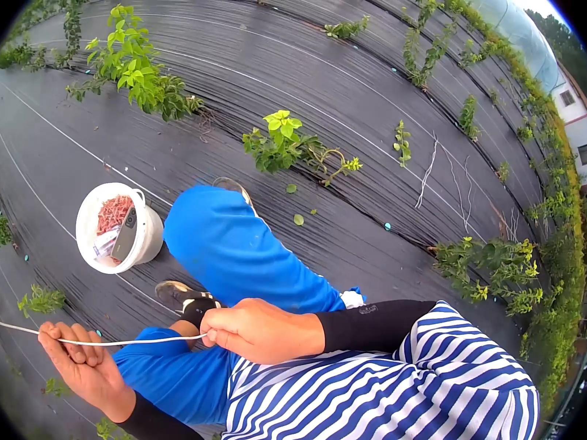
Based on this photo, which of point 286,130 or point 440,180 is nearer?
point 286,130

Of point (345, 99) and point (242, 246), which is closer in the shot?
point (242, 246)

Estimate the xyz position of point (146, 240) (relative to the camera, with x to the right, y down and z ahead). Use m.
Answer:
(-0.391, 0.053, 0.508)

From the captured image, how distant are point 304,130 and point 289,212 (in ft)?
1.043

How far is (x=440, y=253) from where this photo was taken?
777mm

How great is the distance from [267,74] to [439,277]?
1.194 metres

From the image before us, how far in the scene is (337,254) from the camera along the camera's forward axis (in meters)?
0.818

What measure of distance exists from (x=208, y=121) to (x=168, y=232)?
616mm

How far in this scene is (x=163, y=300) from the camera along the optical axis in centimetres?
62.2

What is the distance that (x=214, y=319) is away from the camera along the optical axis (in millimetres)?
216

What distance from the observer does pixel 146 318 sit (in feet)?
2.029

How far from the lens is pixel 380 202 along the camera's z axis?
865 millimetres

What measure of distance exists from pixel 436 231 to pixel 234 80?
3.669 ft

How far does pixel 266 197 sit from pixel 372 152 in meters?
0.497

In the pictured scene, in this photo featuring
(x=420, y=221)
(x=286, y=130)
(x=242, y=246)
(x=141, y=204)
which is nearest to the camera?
(x=242, y=246)

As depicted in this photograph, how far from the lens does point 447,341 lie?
18.0 cm

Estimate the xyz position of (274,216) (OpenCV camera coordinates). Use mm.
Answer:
(-67, -12, 777)

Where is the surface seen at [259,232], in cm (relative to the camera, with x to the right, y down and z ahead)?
(-5.1, 1.8, 33.3)

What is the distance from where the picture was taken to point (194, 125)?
2.427 ft

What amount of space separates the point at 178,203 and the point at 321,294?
290 mm

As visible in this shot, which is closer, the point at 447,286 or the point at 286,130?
the point at 286,130

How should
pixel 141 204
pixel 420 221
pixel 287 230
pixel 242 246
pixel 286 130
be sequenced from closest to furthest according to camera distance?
pixel 242 246
pixel 286 130
pixel 141 204
pixel 287 230
pixel 420 221

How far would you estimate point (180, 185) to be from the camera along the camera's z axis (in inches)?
28.12
